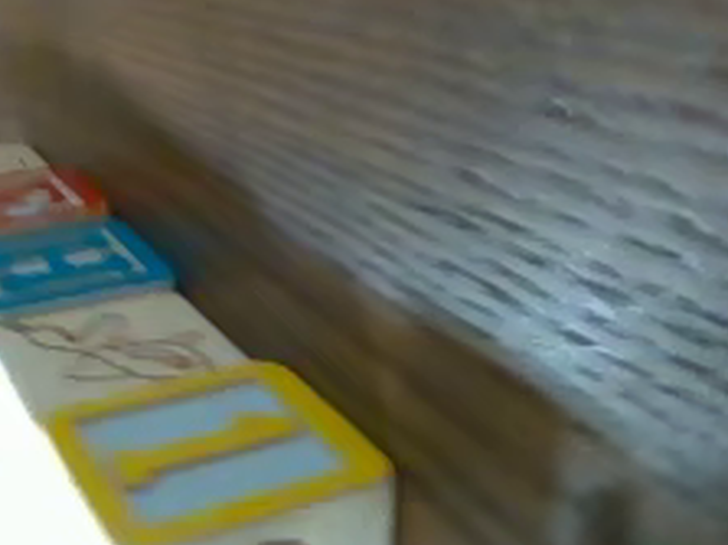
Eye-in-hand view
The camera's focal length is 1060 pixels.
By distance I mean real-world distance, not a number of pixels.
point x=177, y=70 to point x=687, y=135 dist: 9.0 cm.
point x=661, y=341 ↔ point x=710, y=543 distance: 1.4 cm.
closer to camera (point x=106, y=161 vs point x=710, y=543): Point x=710, y=543.
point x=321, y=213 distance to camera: 11.4 cm.
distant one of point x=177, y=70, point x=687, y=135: Point x=177, y=70.
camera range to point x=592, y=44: 7.4 cm.
